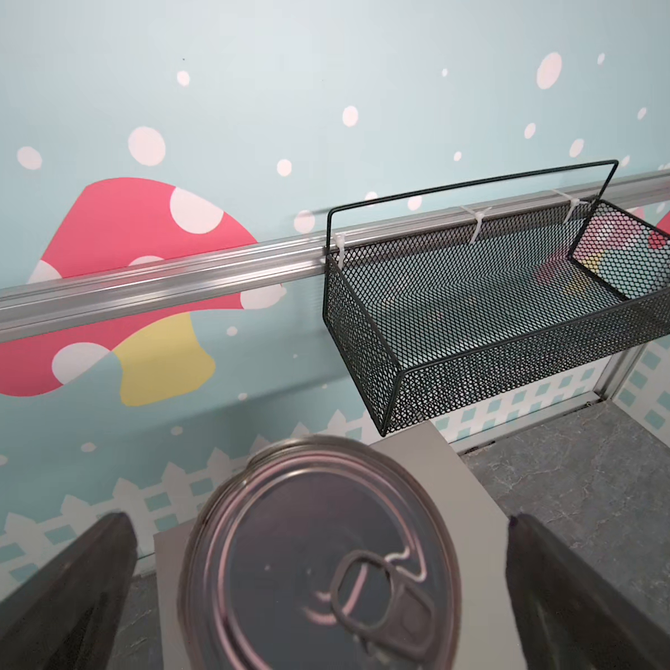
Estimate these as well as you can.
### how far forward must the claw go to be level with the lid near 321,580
0.007 m

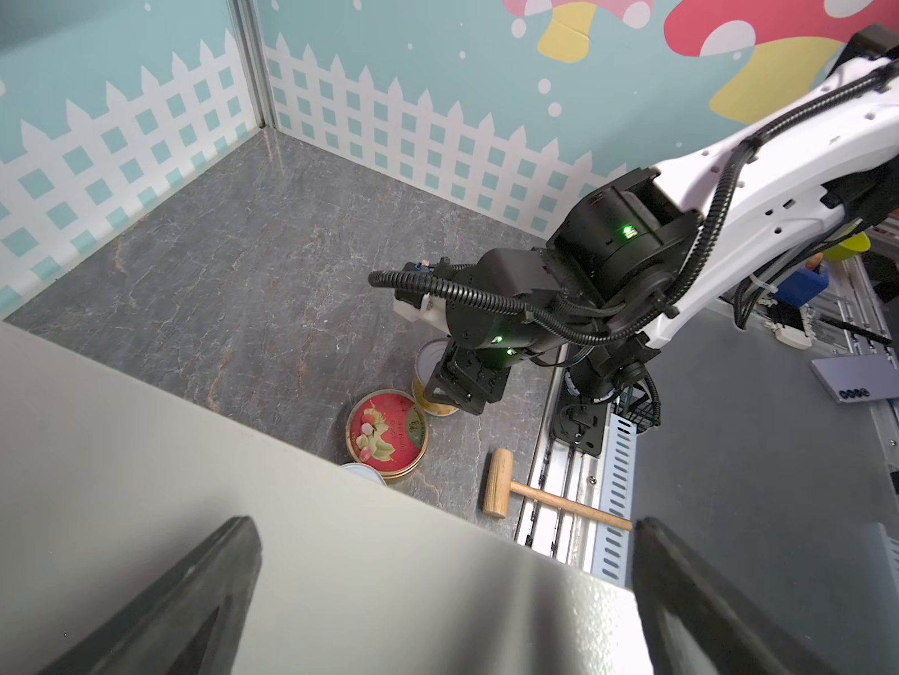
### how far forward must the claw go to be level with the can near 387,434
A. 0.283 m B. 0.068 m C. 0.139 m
A. 0.283 m

